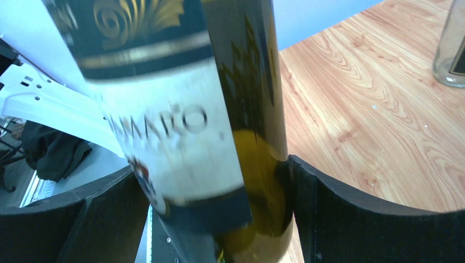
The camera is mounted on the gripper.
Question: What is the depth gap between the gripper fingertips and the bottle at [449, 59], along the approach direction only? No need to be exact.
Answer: 9in

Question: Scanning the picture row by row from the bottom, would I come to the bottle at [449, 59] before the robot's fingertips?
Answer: No

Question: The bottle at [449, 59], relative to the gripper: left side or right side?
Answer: Right

